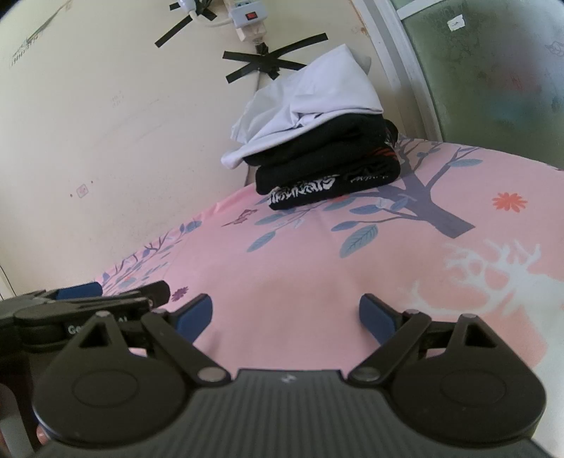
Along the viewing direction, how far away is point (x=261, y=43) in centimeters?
The z-distance from the camera to point (x=261, y=43) is 43.6 cm.
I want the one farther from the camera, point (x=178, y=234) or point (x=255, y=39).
Between point (x=178, y=234) and point (x=255, y=39), the more distant from the lens is point (x=178, y=234).
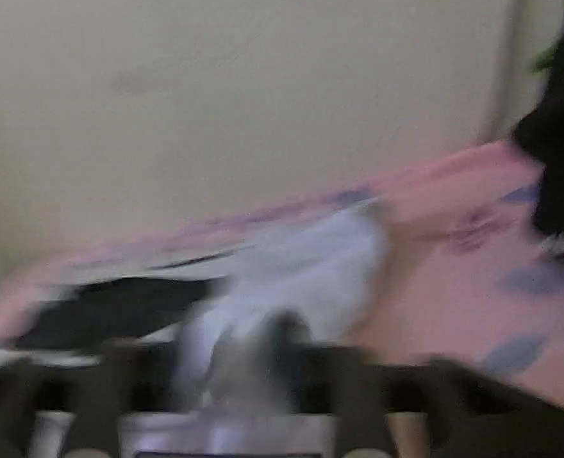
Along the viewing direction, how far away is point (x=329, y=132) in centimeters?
The z-distance from the camera to point (x=329, y=132) is 51.1 cm.
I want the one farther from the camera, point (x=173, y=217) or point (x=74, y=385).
Between point (x=173, y=217) and point (x=74, y=385), the more distant from the lens is point (x=173, y=217).
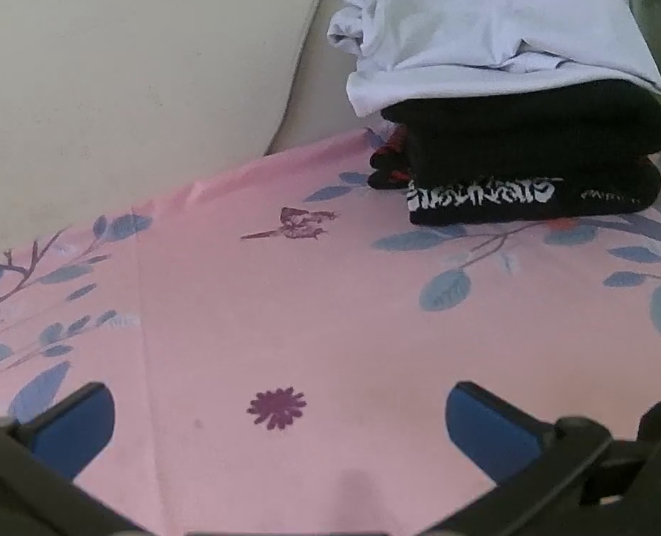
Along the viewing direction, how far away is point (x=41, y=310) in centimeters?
The z-distance from the camera to point (x=41, y=310) is 34.8 cm.
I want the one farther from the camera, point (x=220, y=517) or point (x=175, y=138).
Between point (x=220, y=517) and point (x=175, y=138), the more distant from the lens is point (x=175, y=138).
